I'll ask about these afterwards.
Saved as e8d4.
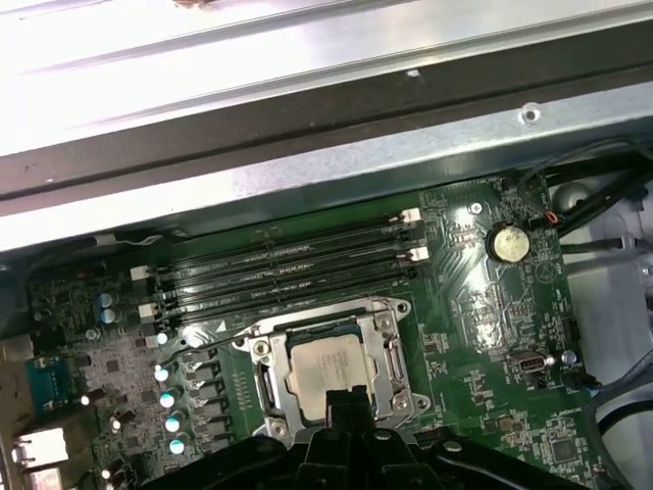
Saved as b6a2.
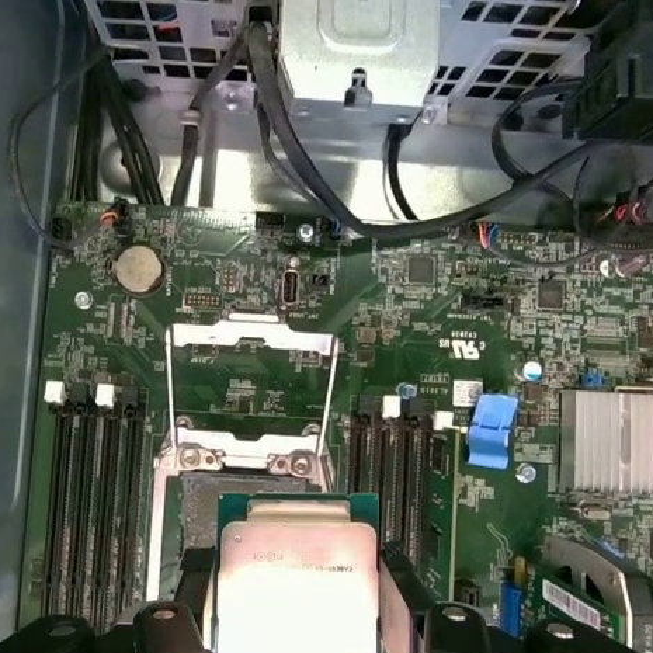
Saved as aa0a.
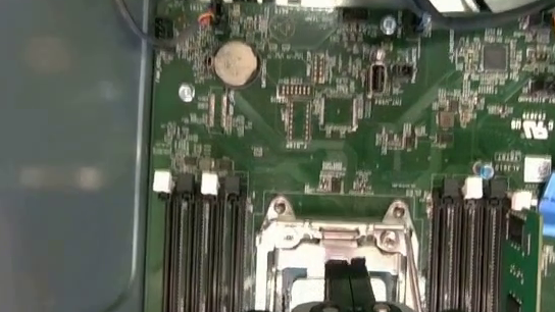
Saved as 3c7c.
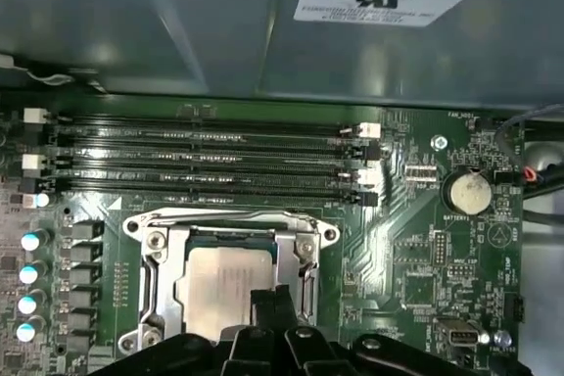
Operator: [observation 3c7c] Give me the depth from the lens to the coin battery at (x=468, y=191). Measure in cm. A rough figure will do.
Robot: Estimated at 18 centimetres.
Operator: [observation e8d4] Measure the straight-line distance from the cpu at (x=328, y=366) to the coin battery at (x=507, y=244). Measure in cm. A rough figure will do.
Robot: Around 12 centimetres, point to point.
